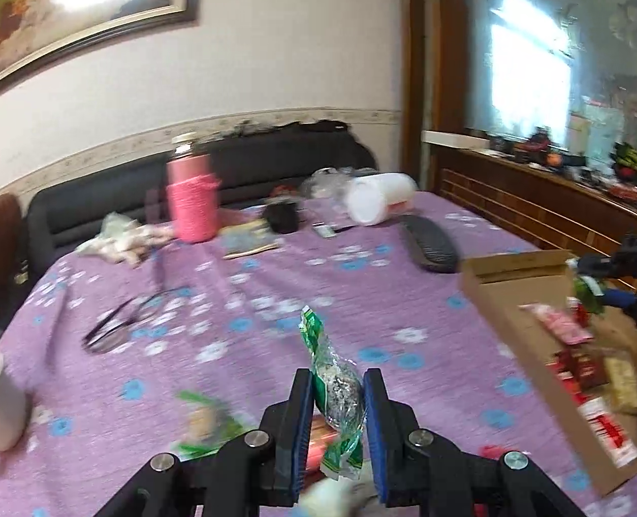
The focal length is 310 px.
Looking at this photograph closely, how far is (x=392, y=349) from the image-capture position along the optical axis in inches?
10.56

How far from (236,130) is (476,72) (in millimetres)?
1279

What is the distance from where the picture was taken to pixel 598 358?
18.2 cm

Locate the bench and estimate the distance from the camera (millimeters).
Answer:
[87, 361], 254 millimeters

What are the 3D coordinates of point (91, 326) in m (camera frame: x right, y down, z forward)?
(-0.288, 0.074, 0.310)

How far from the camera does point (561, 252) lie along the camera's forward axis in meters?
0.36

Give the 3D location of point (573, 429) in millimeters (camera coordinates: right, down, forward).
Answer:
(193, 123, 150)

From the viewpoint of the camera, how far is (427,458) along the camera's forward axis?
2.48 inches

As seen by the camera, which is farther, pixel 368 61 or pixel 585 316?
pixel 368 61

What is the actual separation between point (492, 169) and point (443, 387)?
3.642 ft

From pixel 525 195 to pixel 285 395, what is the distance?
3.541 feet

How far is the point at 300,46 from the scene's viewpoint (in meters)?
1.45

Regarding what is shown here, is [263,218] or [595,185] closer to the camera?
[263,218]

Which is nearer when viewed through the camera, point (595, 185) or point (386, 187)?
point (386, 187)

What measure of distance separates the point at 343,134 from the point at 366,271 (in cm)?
136.7

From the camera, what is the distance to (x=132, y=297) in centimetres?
36.7

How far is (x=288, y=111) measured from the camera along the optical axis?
1588mm

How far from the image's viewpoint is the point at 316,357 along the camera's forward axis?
0.12 meters
